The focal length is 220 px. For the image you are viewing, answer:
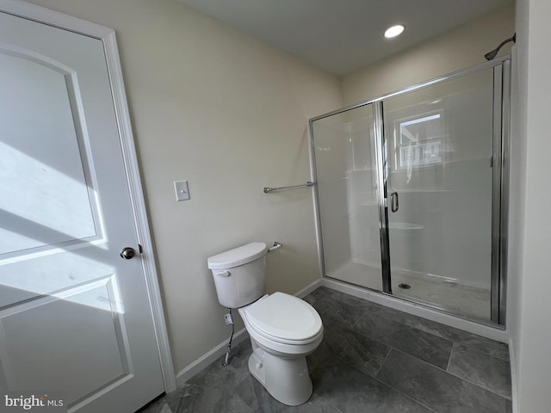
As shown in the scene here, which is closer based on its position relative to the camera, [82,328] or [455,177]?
[82,328]

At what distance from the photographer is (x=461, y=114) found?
6.40ft

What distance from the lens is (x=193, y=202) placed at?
1.41 metres

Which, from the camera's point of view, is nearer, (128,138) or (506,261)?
(128,138)

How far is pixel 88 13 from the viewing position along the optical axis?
1040 millimetres

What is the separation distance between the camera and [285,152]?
2.01 metres

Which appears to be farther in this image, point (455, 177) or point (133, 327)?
point (455, 177)

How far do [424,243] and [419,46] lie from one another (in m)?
1.90

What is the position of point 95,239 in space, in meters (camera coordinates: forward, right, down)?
(1.08, -0.87, 0.16)

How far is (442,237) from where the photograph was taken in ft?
7.29

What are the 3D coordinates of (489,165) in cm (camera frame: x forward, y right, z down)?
(185, 178, -34)

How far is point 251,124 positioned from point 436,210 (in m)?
1.97

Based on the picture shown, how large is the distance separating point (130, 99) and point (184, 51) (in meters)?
0.48

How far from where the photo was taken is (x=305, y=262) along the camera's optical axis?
7.31ft

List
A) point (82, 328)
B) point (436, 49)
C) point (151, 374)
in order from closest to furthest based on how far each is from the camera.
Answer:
point (82, 328) < point (151, 374) < point (436, 49)

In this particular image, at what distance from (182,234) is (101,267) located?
0.41m

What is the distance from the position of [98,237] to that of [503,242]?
2384 mm

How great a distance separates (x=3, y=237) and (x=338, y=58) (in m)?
2.64

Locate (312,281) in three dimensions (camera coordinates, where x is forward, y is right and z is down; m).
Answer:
(2.31, 0.38, 0.78)

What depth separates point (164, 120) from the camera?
1.29 meters

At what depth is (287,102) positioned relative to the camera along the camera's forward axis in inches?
79.4

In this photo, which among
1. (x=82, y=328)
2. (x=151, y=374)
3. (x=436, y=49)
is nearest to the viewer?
(x=82, y=328)

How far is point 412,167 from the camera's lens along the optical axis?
7.32ft
